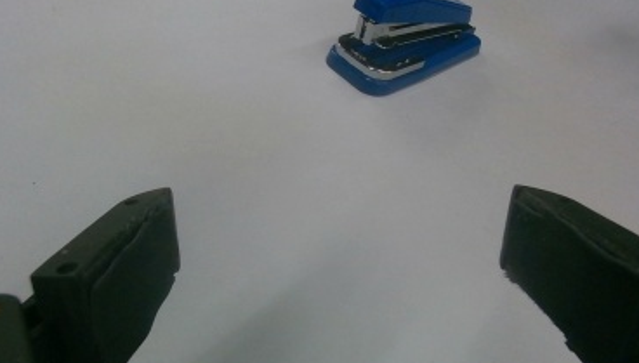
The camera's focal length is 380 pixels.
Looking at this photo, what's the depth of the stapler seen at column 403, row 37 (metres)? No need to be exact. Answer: 0.27 metres
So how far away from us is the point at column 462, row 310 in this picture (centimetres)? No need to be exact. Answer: 16 centimetres
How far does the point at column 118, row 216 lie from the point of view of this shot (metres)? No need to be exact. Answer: 0.08 metres
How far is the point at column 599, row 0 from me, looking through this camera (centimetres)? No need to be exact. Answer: 46 centimetres
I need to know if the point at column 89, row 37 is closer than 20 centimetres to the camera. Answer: no
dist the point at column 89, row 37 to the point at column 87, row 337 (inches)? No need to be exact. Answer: 10 inches
